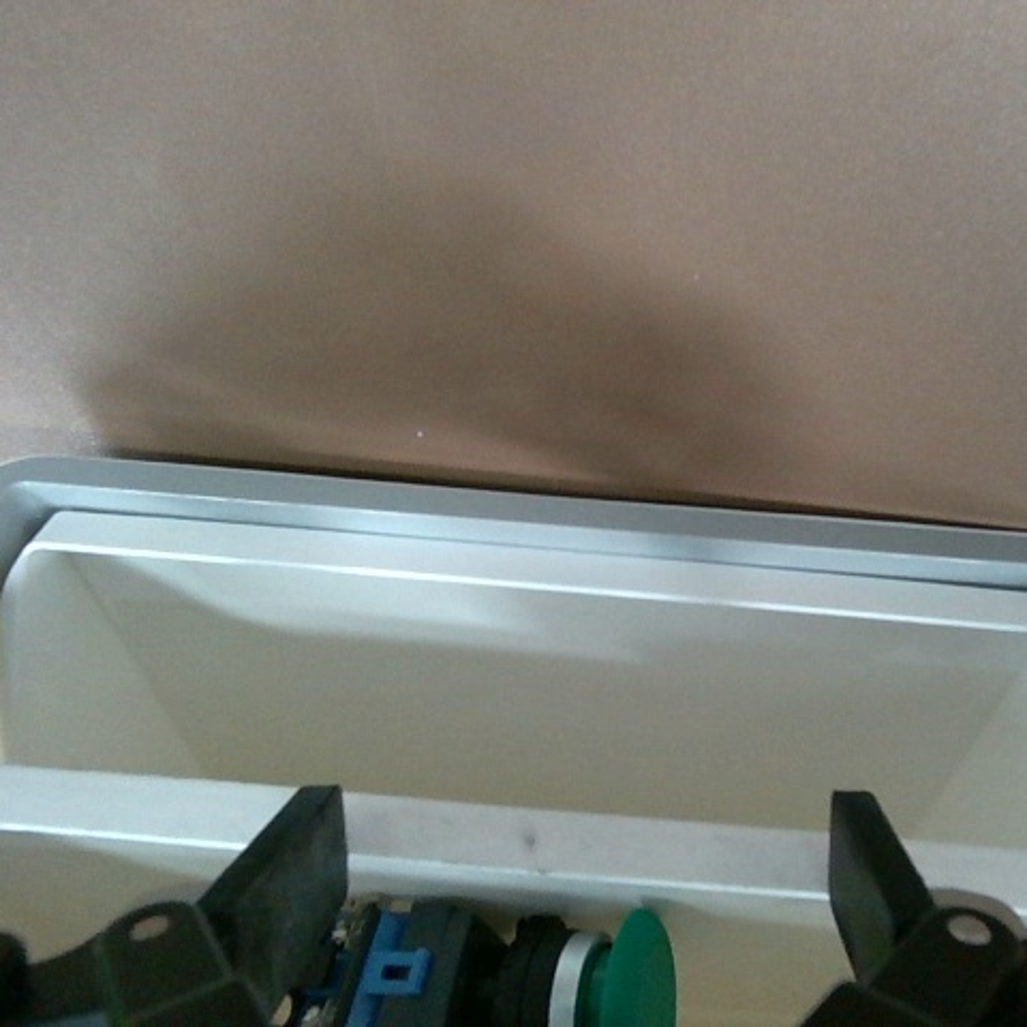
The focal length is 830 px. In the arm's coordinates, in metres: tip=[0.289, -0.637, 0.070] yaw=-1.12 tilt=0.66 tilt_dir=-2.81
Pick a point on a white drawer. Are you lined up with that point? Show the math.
White drawer: at (593, 533)
Spot straight below the gripper: (587, 836)
Offset right in the picture ≈ -0.005 m
Offset up in the picture ≈ 0.021 m
Picture right, in the arm's axes = (cos(yaw), sin(yaw)) = (cos(-1.12), sin(-1.12)) = (0.436, -0.900)
Picture up, in the arm's axes = (-sin(yaw), cos(yaw)) = (0.900, 0.436)
Move = offset right × picture right + offset up × picture up = -0.005 × (0.436, -0.900) + 0.021 × (0.900, 0.436) = (0.017, 0.014) m
Target = tip + move = (0.289, -0.637) + (0.017, 0.014) = (0.306, -0.623) m
Length of the move = √(0.017² + 0.014²) = 0.022 m
Lined up (within 0.02 m)? 0.022 ≥ 0.02, so no
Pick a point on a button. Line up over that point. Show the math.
Button: at (638, 974)
Spot straight below the gripper: (587, 836)
Offset right in the picture ≈ 0.013 m
Offset up in the picture ≈ 0.008 m, ignoring height (the point only appears below the landing spot because of the viewpoint)
Picture right, in the arm's axes = (cos(yaw), sin(yaw)) = (cos(-1.12), sin(-1.12)) = (0.436, -0.900)
Picture up, in the arm's axes = (-sin(yaw), cos(yaw)) = (0.900, 0.436)
Move = offset right × picture right + offset up × picture up = 0.013 × (0.436, -0.900) + 0.008 × (0.900, 0.436) = (0.013, -0.008) m
Target = tip + move = (0.289, -0.637) + (0.013, -0.008) = (0.302, -0.645) m
Length of the move = √(0.013² + (-0.008)²) = 0.015 m
Already lined up (within 0.02 m)? 0.015 < 0.02, so yes
